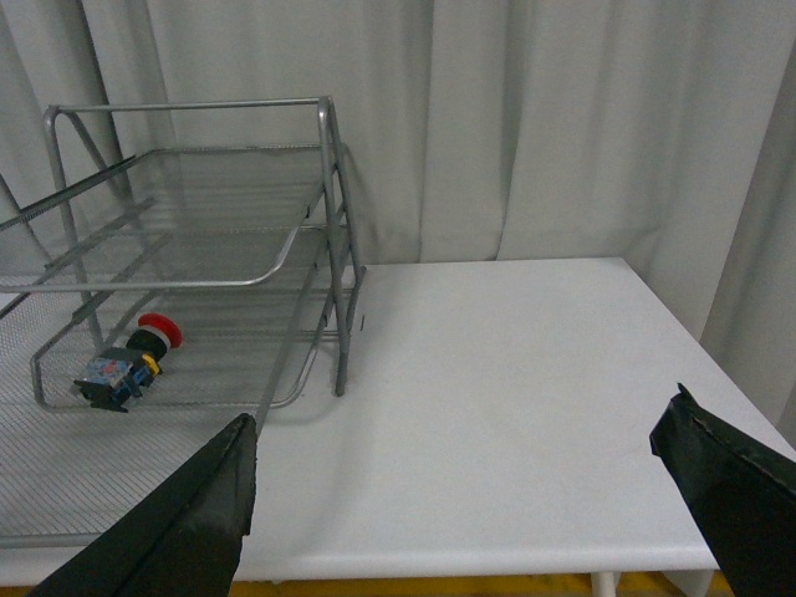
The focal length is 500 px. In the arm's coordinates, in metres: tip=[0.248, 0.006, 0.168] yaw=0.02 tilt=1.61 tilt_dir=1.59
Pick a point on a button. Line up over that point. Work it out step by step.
Button: at (128, 361)
Where the gripper would land: below the image
Offset right in the image ≈ -0.264 m
Offset up in the image ≈ 0.300 m
Image right, in the arm's axes = (cos(yaw), sin(yaw)) = (cos(0.02), sin(0.02)) = (1.000, 0.020)
Image up, in the arm's axes = (-sin(yaw), cos(yaw)) = (-0.020, 1.000)
Move = offset right × image right + offset up × image up = -0.264 × (1.000, 0.020) + 0.300 × (-0.020, 1.000) = (-0.270, 0.295) m
New position = tip + move = (0.248, 0.006) + (-0.270, 0.295) = (-0.022, 0.301) m
Length of the move = √((-0.270)² + 0.295²) = 0.400 m
Lined up before the move (within 0.02 m)? 0.400 ≥ 0.02, so no
